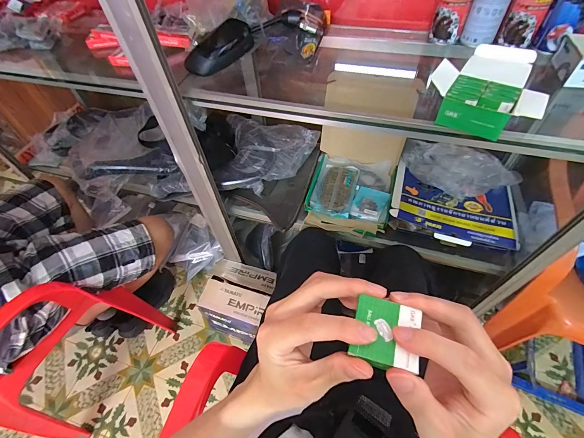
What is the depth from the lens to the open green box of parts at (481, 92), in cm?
48.1
